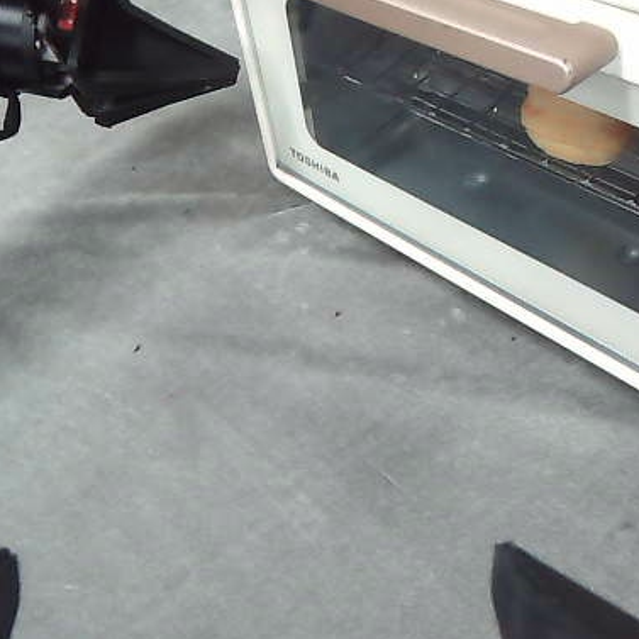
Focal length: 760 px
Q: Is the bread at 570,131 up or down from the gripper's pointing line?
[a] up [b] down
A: [a]
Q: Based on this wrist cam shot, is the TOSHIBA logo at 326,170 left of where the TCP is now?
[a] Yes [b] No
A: [b]
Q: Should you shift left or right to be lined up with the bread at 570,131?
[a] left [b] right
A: [b]
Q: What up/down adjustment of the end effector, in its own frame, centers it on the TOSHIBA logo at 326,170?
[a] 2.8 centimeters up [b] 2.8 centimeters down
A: [a]
